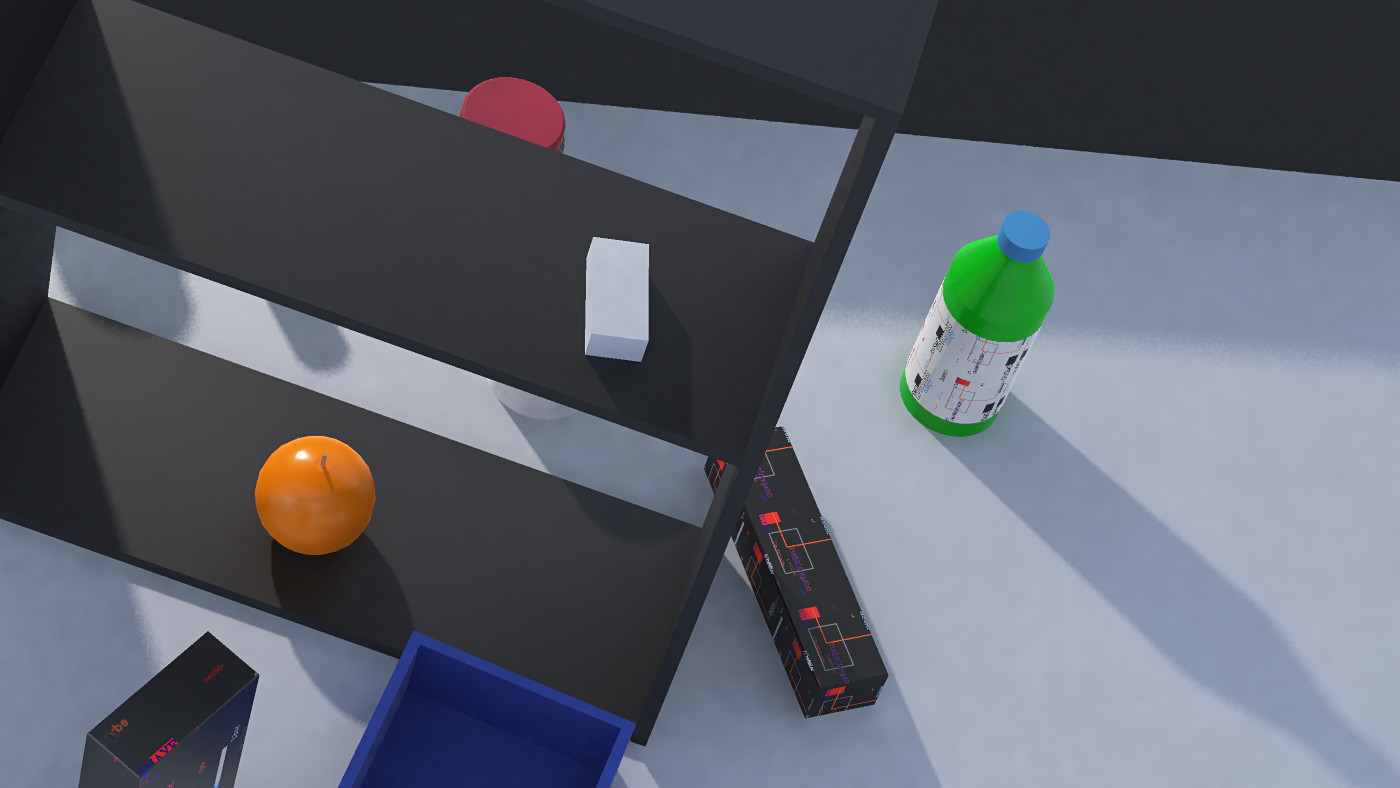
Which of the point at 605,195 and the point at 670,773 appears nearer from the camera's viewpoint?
the point at 605,195

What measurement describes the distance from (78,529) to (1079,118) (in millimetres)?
854

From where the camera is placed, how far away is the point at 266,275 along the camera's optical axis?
189.7cm

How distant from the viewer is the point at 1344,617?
2298 mm

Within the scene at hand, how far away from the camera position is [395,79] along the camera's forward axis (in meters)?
2.53

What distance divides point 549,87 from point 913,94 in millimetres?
261

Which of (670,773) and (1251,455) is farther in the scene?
(1251,455)

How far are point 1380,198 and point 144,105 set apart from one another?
38.00 inches

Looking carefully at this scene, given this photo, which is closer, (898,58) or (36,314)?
(898,58)

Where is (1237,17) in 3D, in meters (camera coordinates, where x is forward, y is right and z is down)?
(2.532, 0.377, -0.264)

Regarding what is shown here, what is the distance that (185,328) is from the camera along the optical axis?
2233 mm

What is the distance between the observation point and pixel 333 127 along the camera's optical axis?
1.97 meters

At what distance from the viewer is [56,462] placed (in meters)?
2.14

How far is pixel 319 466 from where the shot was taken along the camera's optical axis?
2104 mm

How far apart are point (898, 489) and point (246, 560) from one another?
16.62 inches

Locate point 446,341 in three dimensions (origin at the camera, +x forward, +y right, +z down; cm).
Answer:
(189.7, -13.3, -2.8)

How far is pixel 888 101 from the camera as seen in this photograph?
1.67 metres
